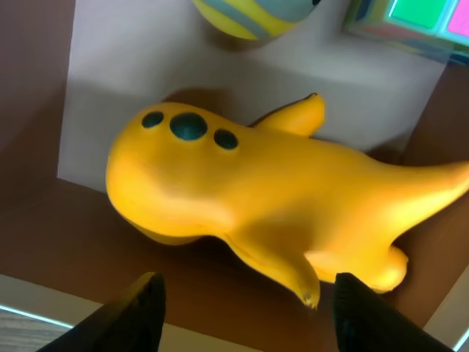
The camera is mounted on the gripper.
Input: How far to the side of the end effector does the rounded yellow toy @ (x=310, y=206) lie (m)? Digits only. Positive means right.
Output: +0.026
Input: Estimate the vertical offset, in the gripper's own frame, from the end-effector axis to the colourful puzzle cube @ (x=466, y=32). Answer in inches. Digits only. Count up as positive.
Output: +2.8
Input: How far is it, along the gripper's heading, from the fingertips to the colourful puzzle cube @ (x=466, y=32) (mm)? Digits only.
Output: 40
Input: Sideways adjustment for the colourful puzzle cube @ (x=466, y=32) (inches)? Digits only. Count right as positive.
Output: +2.8
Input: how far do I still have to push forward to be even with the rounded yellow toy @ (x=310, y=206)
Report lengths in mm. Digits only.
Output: 36
